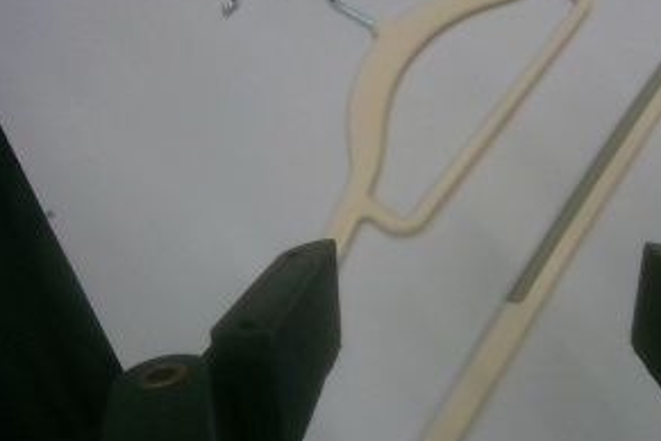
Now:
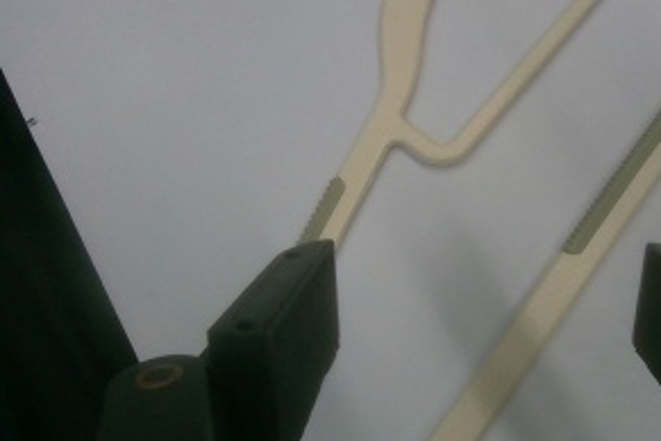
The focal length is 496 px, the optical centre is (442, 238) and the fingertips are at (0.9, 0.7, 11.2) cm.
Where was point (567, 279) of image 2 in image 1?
[513, 324]
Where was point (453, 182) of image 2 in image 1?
[415, 248]
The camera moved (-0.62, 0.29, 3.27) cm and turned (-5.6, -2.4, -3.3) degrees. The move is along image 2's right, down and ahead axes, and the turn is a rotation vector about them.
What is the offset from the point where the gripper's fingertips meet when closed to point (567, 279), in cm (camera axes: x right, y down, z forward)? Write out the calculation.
In image 1: (513, 324)
Lens distortion: small
With the camera's turn undone = (513, 324) rotated by (5.6, 2.4, 3.3) degrees = (530, 280)
Shift in x = 530 - 567 = -37 px
Pixels from centre = 530 - 442 = 88 px
Depth = (focal length · move right - pixels from centre · move ahead) / shift = (496 · (-0.62) - 88 · 3.27) / (-37) = (-307.52 - 287.76) / (-37) = -595.28 / (-37) = 16.1 cm
Right of the camera = (x - centre x) · depth / focal length = (567 - 442) · 16.1 / 496 = 4.1 cm
Down from the camera = (y - centre y) · depth / focal length = (279 - 238) · 16.1 / 496 = 1.3 cm
Offset = (right, down, depth) - fingertips = (4.1, 1.3, 16.1) - (0.9, 0.7, 11.2) = (3.2, 0.6, 4.9) cm
Would closing now pinch that exact spot? no
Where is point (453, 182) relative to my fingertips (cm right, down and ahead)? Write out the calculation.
In image 1: (415, 248)
Lens distortion: small
With the camera's turn undone = (415, 248) rotated by (5.6, 2.4, 3.3) degrees = (437, 199)
Shift in y = 199 - 182 = 17 px
Pixels from centre = 199 - 238 = -39 px
Depth = (focal length · move down - pixels from centre · move ahead) / shift = (496 · 0.29 - (-39) · 3.27) / 17 = (143.84 - (-127.53)) / 17 = 271.37 / 17 = 16.0 cm
Right of the camera = (x - centre x) · depth / focal length = (453 - 442) · 16.0 / 496 = 0.4 cm
Down from the camera = (y - centre y) · depth / focal length = (182 - 238) · 16.0 / 496 = -1.8 cm
Offset = (right, down, depth) - fingertips = (0.4, -1.8, 16.0) - (0.9, 0.7, 11.2) = (-0.5, -2.5, 4.8) cm
Would closing now pinch that exact spot? no
